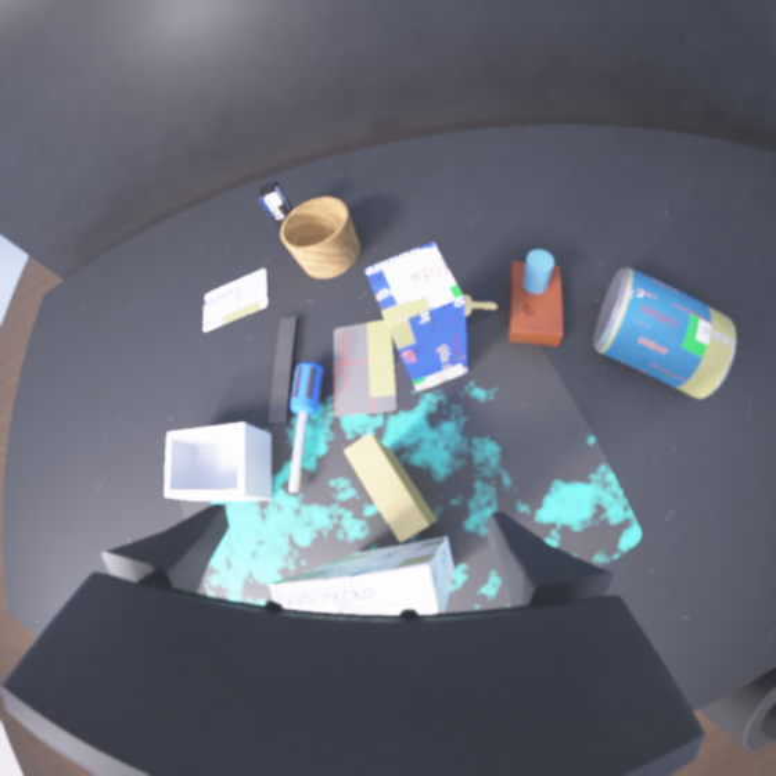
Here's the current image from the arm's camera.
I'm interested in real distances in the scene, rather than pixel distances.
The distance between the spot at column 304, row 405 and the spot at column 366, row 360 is 2.7 inches.
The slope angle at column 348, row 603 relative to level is 0 deg.
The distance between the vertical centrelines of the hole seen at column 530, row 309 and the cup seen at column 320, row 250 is 8.5 inches.
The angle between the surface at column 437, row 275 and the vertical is 90 deg.
